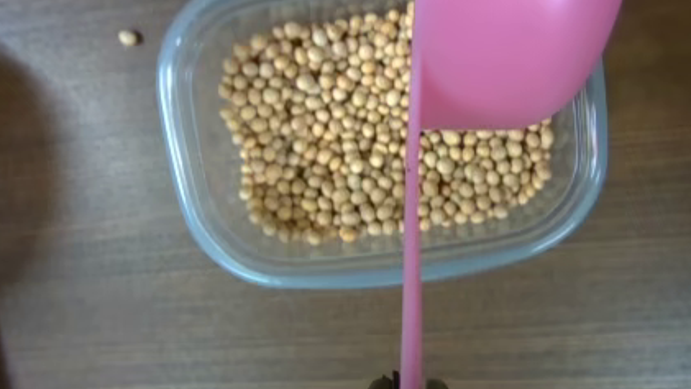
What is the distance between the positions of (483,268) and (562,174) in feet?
0.160

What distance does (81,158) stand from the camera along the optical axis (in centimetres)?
28.8

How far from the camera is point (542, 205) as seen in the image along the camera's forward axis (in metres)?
0.203

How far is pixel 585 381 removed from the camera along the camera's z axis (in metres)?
0.268

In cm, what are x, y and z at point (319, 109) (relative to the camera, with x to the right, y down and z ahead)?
(-1.0, -3.7, 23.8)

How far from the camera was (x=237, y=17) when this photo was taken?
20.1 cm

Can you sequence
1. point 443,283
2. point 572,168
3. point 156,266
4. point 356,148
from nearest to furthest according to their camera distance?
point 572,168 → point 356,148 → point 443,283 → point 156,266

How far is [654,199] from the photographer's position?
0.249 m

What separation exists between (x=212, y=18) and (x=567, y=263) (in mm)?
198

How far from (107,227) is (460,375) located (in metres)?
0.201

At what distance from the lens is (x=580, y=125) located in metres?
0.187

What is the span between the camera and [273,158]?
23.5cm

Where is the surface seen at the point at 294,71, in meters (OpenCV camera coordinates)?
(-0.020, -0.052, 0.231)

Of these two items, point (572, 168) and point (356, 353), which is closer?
point (572, 168)

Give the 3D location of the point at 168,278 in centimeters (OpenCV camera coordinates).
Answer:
(-9.2, 4.4, 29.2)

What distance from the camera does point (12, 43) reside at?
0.284 meters

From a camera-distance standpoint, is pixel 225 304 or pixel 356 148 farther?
pixel 225 304

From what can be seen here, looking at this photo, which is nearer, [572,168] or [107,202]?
[572,168]

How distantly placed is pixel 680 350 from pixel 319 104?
0.224 meters

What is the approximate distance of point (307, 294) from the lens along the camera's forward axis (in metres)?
0.282

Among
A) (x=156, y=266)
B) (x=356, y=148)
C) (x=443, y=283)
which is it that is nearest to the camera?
(x=356, y=148)

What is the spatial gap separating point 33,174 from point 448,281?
8.70 inches

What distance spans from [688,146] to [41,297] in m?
0.345
